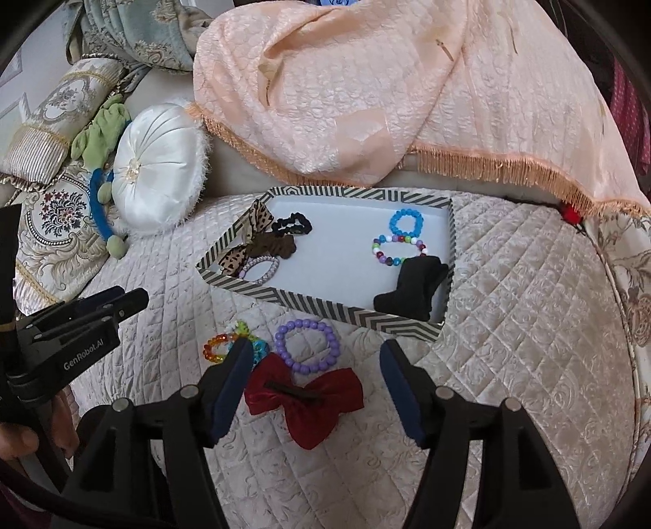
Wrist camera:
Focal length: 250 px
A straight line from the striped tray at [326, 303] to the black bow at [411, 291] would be 3.3 inches long.
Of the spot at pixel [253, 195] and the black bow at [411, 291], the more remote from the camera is the spot at pixel [253, 195].
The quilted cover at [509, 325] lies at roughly 8.2 inches from the camera.
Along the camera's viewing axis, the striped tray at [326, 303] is 9.7 inches out.
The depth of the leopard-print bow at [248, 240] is 14.9 inches.
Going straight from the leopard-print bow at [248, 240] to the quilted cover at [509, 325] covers 14.8 inches.
